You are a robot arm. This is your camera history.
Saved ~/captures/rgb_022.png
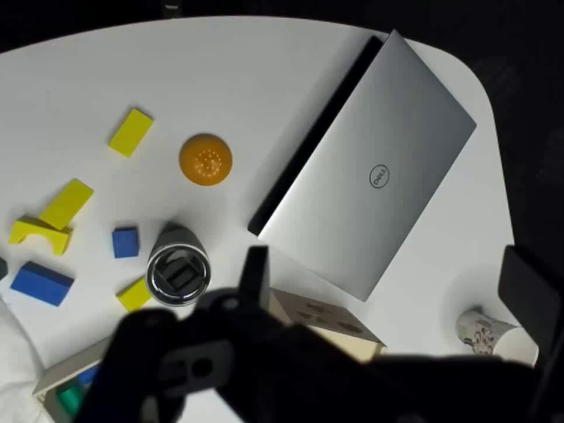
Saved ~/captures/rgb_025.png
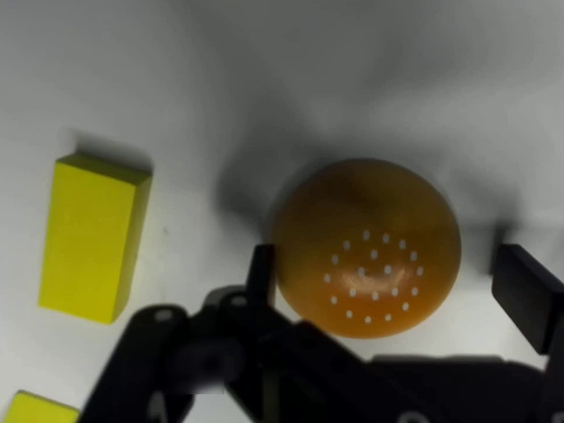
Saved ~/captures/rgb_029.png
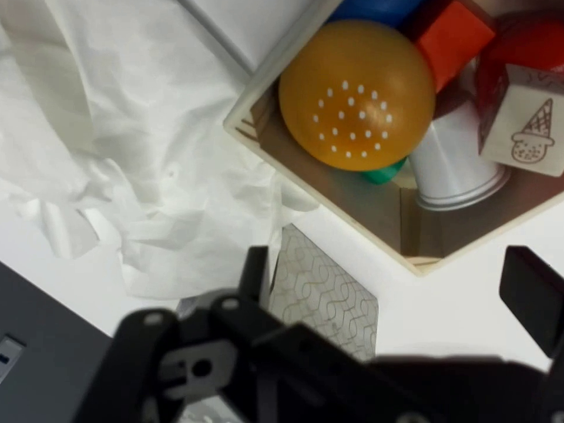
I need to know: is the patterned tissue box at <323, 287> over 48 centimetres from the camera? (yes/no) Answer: no
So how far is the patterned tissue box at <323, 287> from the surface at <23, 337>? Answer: The straight-line distance between the patterned tissue box at <323, 287> and the surface at <23, 337> is 144.4 centimetres.
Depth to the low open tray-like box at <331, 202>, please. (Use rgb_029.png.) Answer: Seen from the camera, the low open tray-like box at <331, 202> lies at a depth of 21.7 centimetres.
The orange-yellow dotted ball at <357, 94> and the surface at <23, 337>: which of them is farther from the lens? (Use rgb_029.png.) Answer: Of the orange-yellow dotted ball at <357, 94> and the surface at <23, 337>, the more remote from the camera is the surface at <23, 337>.
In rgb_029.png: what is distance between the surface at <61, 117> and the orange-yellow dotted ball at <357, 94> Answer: The 3D distance between the surface at <61, 117> and the orange-yellow dotted ball at <357, 94> comes to 14.2 centimetres.
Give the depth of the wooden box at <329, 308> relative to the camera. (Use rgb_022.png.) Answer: The wooden box at <329, 308> appears at a camera distance of 66.8 centimetres.
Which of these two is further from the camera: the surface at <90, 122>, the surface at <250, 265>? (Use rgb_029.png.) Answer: Of the two, the surface at <90, 122> and the surface at <250, 265>, the farther is the surface at <90, 122>.
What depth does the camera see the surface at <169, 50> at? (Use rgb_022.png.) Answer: In camera coordinates, the surface at <169, 50> has a depth of 57.2 centimetres.
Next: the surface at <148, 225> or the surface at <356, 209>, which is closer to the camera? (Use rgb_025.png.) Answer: Checking the surface at <148, 225> against the surface at <356, 209>, the one with less depth is the surface at <356, 209>.
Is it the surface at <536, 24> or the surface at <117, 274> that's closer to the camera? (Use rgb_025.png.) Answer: In the depth comparison of the surface at <536, 24> and the surface at <117, 274>, the closer one is the surface at <536, 24>.
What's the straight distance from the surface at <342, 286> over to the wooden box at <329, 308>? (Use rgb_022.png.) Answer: From the surface at <342, 286> to the wooden box at <329, 308> it is 4.8 centimetres.
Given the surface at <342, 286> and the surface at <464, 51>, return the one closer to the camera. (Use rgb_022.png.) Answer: When the surface at <342, 286> and the surface at <464, 51> are compared by distance to the camera, the closer is the surface at <342, 286>.
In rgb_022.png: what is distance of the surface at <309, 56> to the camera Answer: The distance between the lens and the surface at <309, 56> is 62.0 centimetres.
